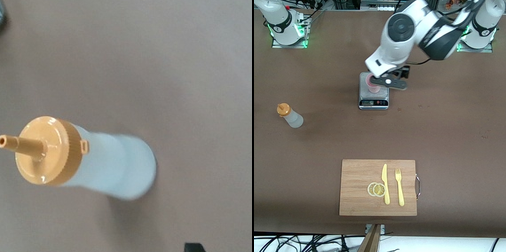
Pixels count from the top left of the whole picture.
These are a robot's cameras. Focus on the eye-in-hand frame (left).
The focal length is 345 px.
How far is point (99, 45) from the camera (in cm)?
45.1
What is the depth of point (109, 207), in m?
0.400
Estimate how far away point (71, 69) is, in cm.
46.6
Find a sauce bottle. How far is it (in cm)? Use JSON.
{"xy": [89, 162], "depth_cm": 26.4}
